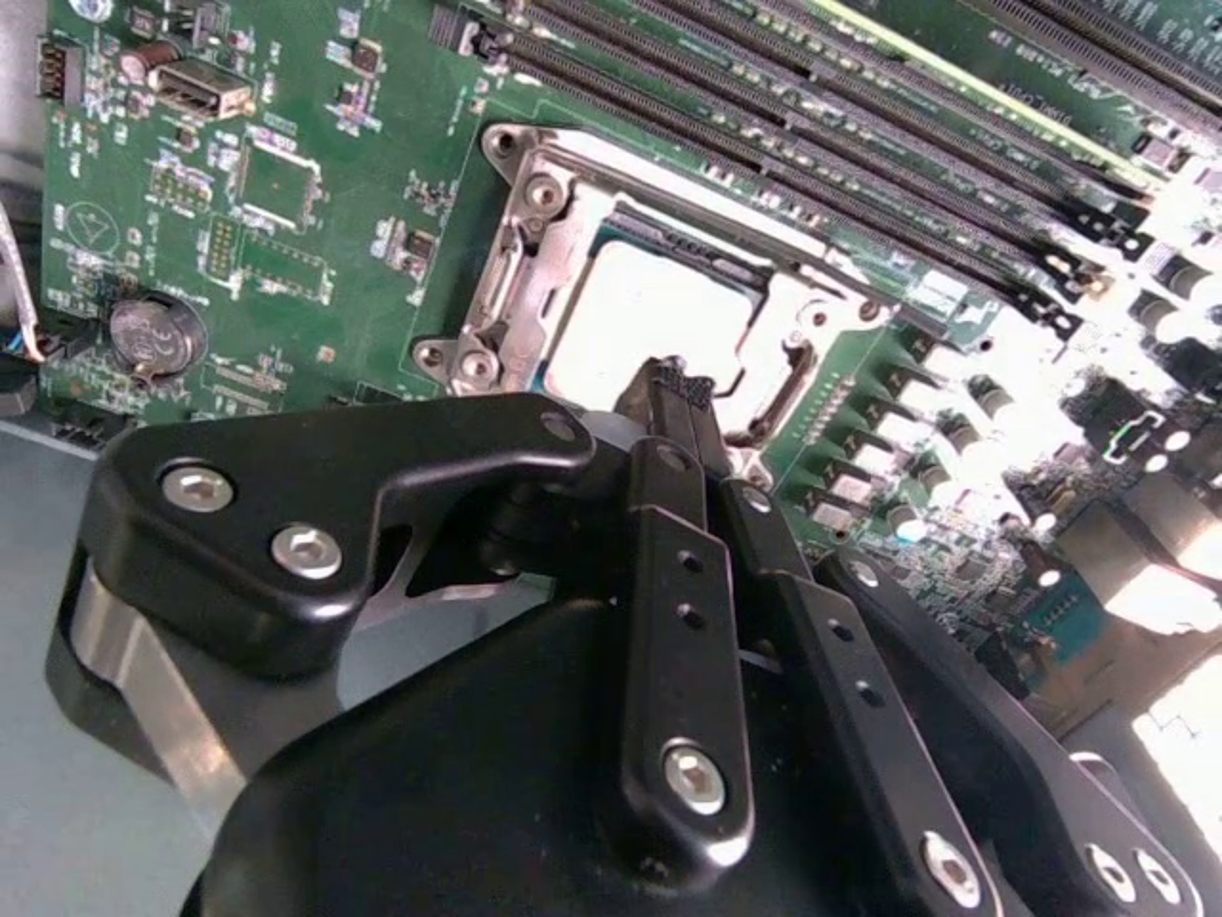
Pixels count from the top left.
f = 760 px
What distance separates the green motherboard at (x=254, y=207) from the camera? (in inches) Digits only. 6.9
